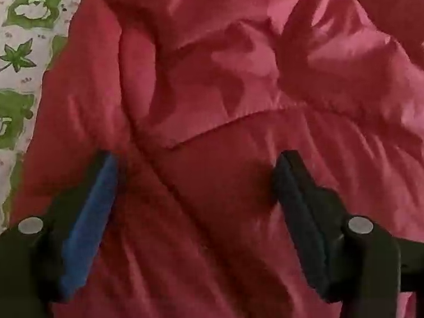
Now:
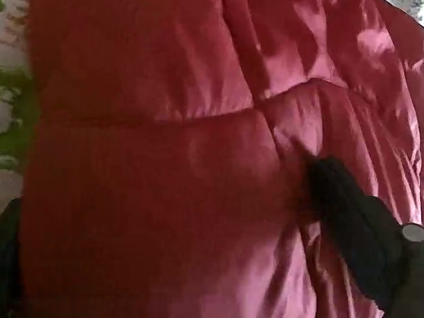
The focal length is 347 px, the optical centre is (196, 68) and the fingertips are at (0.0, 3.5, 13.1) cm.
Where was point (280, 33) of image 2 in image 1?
[192, 91]
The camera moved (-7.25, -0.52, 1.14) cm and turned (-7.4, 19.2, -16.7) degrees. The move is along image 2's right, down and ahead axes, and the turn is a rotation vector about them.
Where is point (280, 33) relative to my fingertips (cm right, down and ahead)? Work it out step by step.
Same point in image 1: (192, 91)
Lens distortion: small
Corrected for the turn = (192, 91) rotated by (7.4, -19.2, 16.7) degrees = (72, 26)
Parallax in x = 72 - 280 = -208 px
Pixels from centre = 72 - 196 = -124 px
Depth = (focal length * move right - pixels from centre * move ahead) / parallax = (347 * (-7.25) - (-124) * 1.14) / (-208) = (-2515.75 - (-141.36)) / (-208) = -2374.39 / (-208) = 11.4 cm
Right of the camera = (x - centre x) * depth / focal length = (280 - 196) * 11.4 / 347 = 2.8 cm
Down from the camera = (y - centre y) * depth / focal length = (33 - 68) * 11.4 / 347 = -1.1 cm
Offset = (right, down, depth) - fingertips = (2.8, -1.1, 11.4) - (0.0, 3.5, 13.1) = (2.8, -4.6, -1.7) cm
If I closed now, would that point be between the fingertips? no
